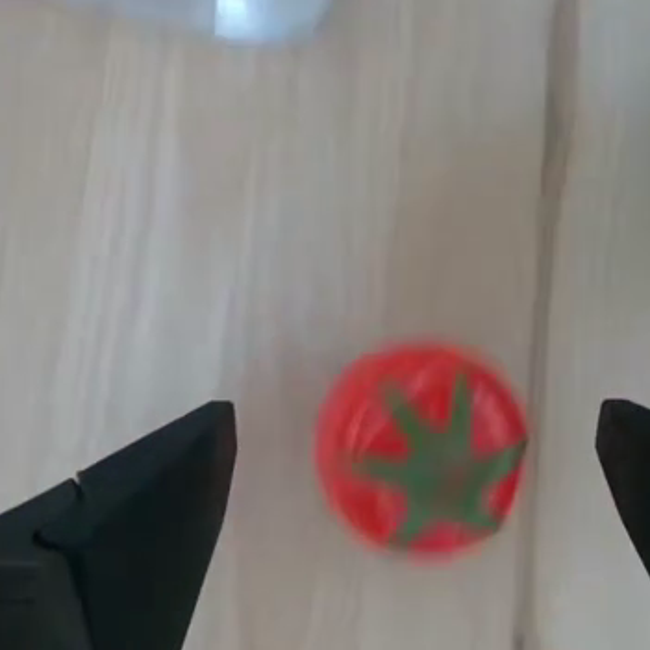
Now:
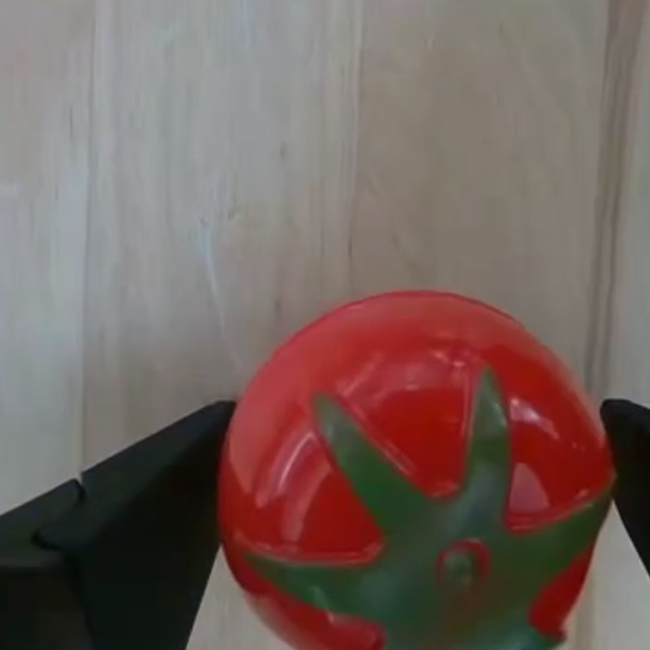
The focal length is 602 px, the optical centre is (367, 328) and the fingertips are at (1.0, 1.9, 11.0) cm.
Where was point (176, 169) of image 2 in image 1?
[284, 270]
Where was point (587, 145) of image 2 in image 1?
[528, 268]
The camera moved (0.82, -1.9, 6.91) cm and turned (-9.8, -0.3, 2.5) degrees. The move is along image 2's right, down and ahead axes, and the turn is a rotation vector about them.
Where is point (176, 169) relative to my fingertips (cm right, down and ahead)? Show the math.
Match in image 1: (284, 270)
Lens distortion: small
With the camera's turn undone = (284, 270) rotated by (9.8, 0.3, -2.5) degrees = (280, 167)
Shift in x = 280 − 176 = 104 px
Pixels from centre = 280 − 367 = -87 px
Depth = (focal length × move right − pixels from centre × move ahead) ÷ shift = (602 × 0.82 − (-87) × 6.91) ÷ 104 = (493.64 − (-601.17)) ÷ 104 = 1094.81 ÷ 104 = 10.5 cm
Right of the camera = (x − centre x) × depth ÷ focal length = (176 − 367) × 10.5 ÷ 602 = -3.3 cm
Down from the camera = (y − centre y) × depth ÷ focal length = (169 − 328) × 10.5 ÷ 602 = -2.8 cm
Offset = (right, down, depth) − fingertips = (-3.3, -2.8, 10.5) − (1.0, 1.9, 11.0) = (-4.3, -4.7, -0.5) cm
If I closed now, would that point be between the fingertips? no
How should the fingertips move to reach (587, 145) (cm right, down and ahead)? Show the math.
Match in image 1: (528, 268)
Lens distortion: small
With the camera's turn undone = (528, 268) rotated by (9.8, 0.3, -2.5) degrees = (532, 154)
Shift in x = 532 − 587 = -55 px
Pixels from centre = 532 − 367 = 165 px
Depth = (focal length × move right − pixels from centre × move ahead) ÷ shift = (602 × 0.82 − 165 × 6.91) ÷ (-55) = (493.64 − 1140.15) ÷ (-55) = -646.51 ÷ (-55) = 11.8 cm
Right of the camera = (x − centre x) × depth ÷ focal length = (587 − 367) × 11.8 ÷ 602 = 4.3 cm
Down from the camera = (y − centre y) × depth ÷ focal length = (145 − 328) × 11.8 ÷ 602 = -3.6 cm
Offset = (right, down, depth) − fingertips = (4.3, -3.6, 11.8) − (1.0, 1.9, 11.0) = (3.3, -5.5, 0.8) cm
If I closed now, would that point be between the fingertips? no
